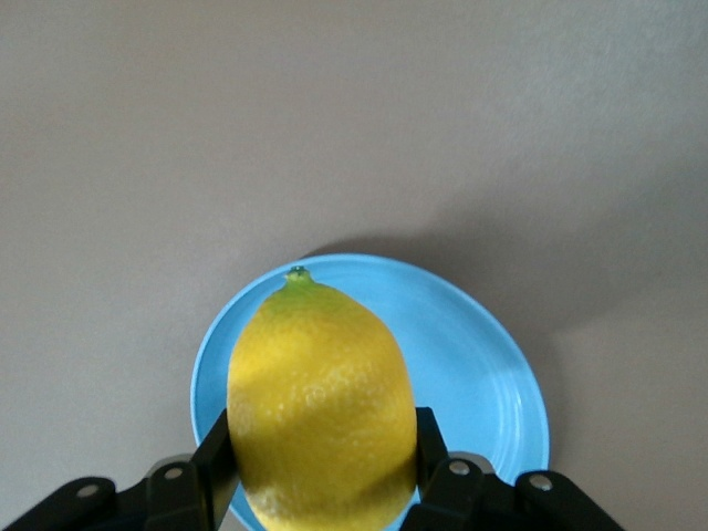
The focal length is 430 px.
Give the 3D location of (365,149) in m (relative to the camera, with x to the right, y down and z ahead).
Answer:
(0.005, -0.061, 0.223)

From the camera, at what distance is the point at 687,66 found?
0.605 feet

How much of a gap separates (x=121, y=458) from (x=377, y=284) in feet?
0.76

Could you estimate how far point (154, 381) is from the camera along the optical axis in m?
0.28

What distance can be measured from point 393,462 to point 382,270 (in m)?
0.11

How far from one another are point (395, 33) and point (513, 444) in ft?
0.71

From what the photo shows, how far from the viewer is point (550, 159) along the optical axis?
204 millimetres

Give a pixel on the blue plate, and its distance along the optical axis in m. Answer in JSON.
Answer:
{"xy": [487, 377], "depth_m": 0.220}

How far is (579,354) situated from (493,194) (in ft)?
0.31

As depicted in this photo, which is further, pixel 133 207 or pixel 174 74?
pixel 133 207

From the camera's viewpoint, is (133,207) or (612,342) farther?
(133,207)

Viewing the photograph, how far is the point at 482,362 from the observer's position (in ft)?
0.72

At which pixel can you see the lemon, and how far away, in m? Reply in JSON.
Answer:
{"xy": [322, 404], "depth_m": 0.115}

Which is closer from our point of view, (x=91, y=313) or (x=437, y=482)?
(x=437, y=482)

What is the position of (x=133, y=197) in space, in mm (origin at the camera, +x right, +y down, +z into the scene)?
(-136, -43, 260)

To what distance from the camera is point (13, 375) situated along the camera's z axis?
1.009ft

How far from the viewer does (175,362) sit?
0.903ft

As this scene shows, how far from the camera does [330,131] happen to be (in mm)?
225

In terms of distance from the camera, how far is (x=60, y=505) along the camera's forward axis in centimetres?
9.8
